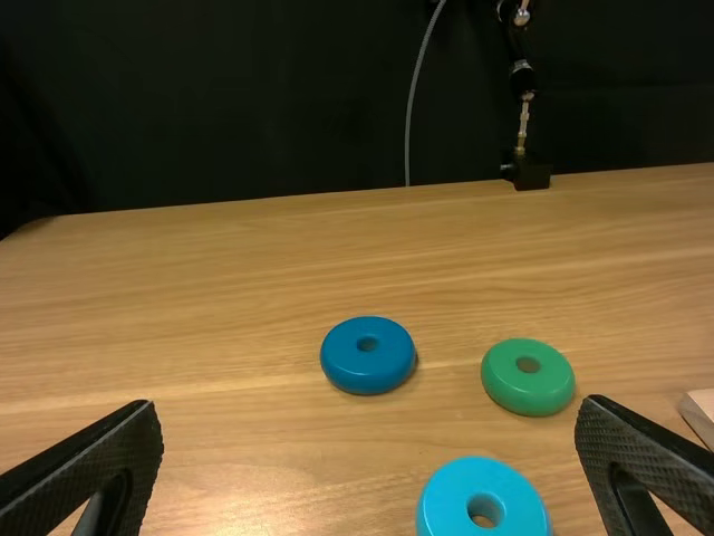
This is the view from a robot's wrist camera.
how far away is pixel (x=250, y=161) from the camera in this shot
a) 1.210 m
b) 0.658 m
b
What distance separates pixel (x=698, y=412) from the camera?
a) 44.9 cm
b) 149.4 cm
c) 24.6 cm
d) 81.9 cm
c
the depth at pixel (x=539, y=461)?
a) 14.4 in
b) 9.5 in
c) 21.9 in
b
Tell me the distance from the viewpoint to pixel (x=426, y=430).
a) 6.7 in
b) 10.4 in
b
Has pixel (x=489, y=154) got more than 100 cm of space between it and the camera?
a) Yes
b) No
b
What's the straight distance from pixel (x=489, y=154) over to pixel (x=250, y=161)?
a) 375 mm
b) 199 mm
a
